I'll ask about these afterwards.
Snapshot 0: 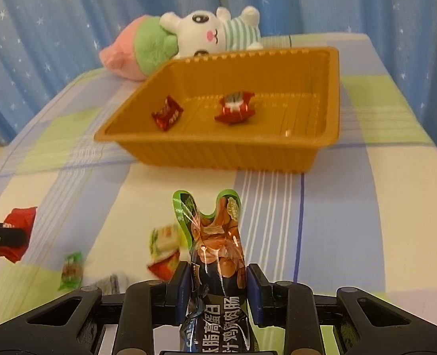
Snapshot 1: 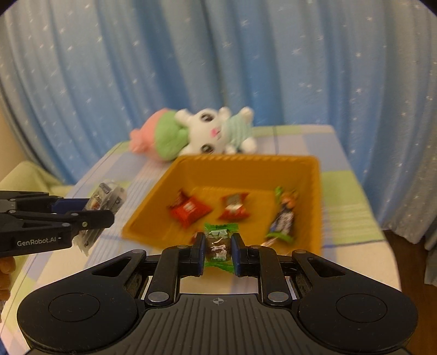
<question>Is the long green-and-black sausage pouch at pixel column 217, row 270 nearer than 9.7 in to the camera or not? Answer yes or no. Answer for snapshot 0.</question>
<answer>yes</answer>
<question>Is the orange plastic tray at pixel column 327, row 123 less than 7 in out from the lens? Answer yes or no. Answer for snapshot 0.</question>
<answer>no</answer>
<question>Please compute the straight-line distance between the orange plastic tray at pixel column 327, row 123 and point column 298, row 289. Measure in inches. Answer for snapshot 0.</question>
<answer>7.7</answer>
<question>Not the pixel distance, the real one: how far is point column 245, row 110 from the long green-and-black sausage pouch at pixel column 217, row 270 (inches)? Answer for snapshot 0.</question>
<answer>10.8</answer>
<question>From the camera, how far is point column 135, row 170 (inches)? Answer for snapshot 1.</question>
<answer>21.9</answer>
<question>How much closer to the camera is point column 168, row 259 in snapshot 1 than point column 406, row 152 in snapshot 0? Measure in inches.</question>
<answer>8.2</answer>
